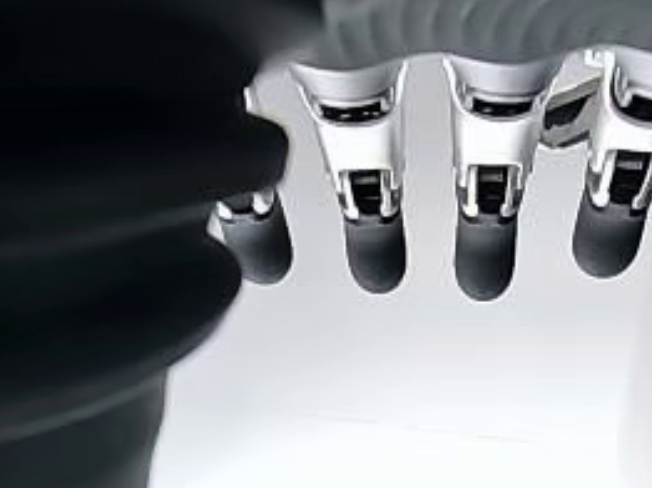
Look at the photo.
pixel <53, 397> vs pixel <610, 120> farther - Pixel <610, 120>
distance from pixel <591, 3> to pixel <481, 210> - 9cm
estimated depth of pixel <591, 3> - 9cm
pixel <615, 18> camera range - 9cm
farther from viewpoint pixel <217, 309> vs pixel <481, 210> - Pixel <481, 210>
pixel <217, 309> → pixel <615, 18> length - 5cm
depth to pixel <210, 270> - 6cm
